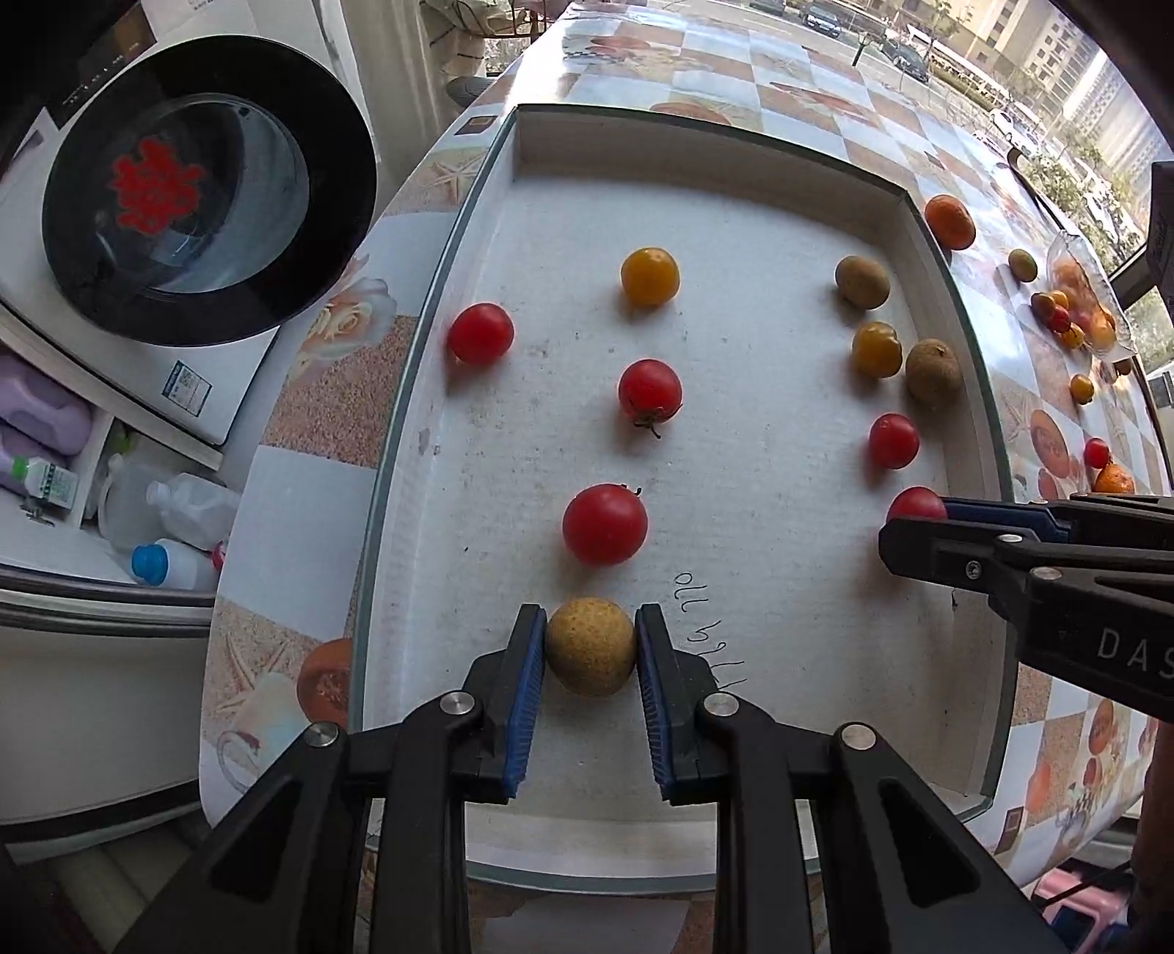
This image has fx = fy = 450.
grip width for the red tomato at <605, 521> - 0.023 m.
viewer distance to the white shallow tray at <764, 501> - 0.140 m.
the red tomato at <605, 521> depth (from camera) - 0.117 m.
